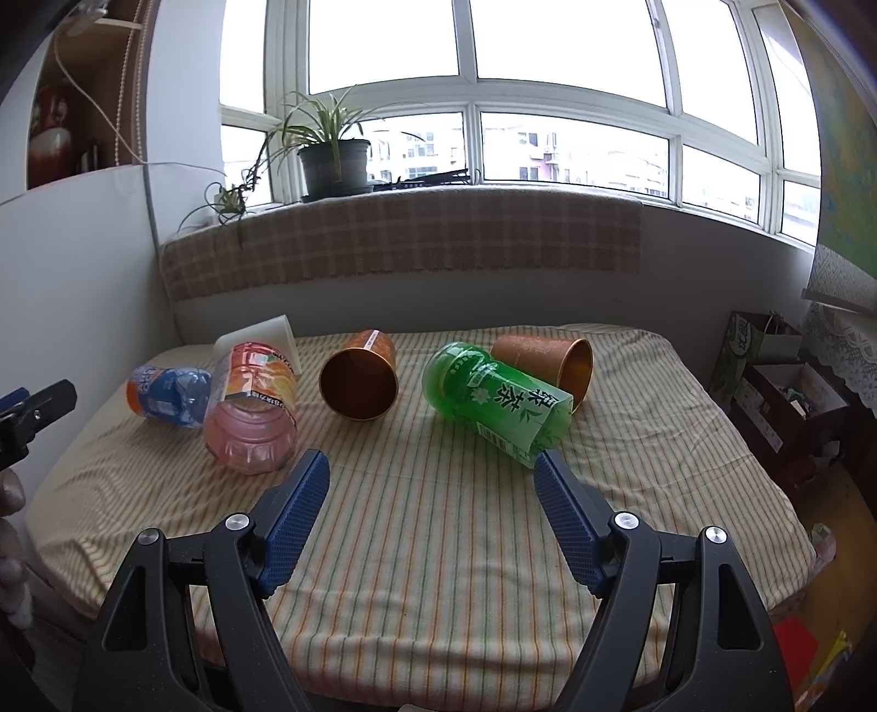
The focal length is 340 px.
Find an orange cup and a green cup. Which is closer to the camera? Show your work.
Orange cup: at (362, 378), depth: about 33.0 cm
Green cup: at (493, 402), depth: about 24.5 cm
Compare the depths: 24.5 < 33.0
Closer: green cup
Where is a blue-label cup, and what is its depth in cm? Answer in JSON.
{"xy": [167, 397], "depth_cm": 27.1}
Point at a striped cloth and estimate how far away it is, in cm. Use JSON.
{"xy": [438, 537], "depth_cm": 20.1}
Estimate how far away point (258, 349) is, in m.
0.283
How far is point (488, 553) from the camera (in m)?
0.187
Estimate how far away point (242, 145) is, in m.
0.827
